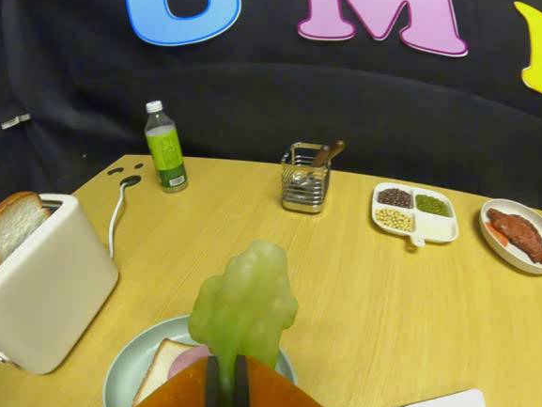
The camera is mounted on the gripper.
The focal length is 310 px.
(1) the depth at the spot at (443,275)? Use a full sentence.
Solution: Judging by eye, the spot at (443,275) is 0.390 meters from the camera.
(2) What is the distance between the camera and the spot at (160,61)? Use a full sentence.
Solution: From the lens, the spot at (160,61) is about 0.660 meters away.
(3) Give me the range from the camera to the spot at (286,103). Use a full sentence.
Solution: The spot at (286,103) sits 0.666 meters from the camera.
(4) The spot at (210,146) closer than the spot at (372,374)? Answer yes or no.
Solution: No
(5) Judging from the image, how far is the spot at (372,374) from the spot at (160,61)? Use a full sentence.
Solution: Taking depth into account, the spot at (372,374) and the spot at (160,61) are 0.822 meters apart.
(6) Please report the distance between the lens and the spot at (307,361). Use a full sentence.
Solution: The spot at (307,361) sits 0.289 meters from the camera.
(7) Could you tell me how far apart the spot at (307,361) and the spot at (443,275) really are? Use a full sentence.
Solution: The estimated distance from the spot at (443,275) to the spot at (307,361) is 0.249 meters.
